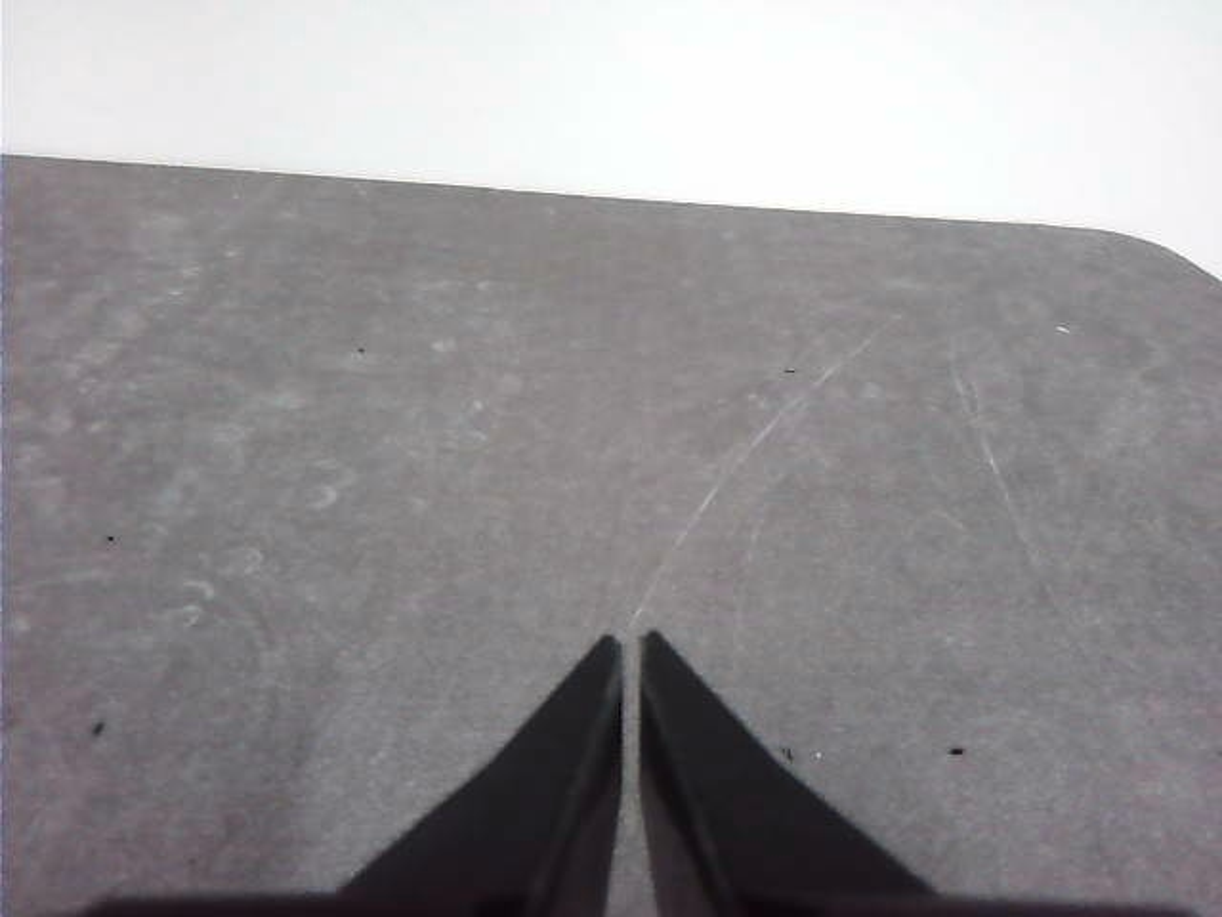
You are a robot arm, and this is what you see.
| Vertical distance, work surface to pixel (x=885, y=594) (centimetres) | 0.0 |
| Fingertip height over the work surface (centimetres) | 11.8 |
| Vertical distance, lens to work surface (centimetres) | 21.1 |
